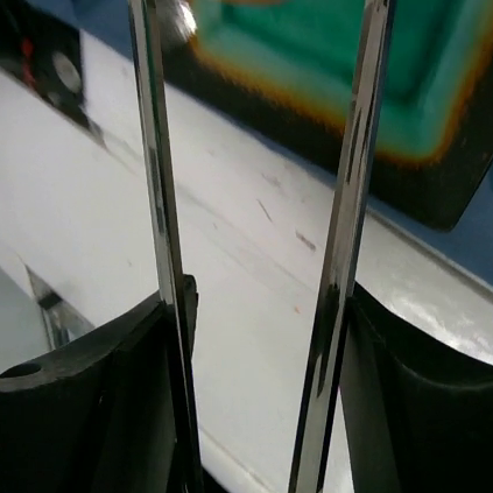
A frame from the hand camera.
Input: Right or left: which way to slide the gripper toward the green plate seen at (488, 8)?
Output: right
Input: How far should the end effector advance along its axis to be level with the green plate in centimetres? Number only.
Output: 9.3
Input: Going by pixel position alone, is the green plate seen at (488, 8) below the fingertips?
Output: no
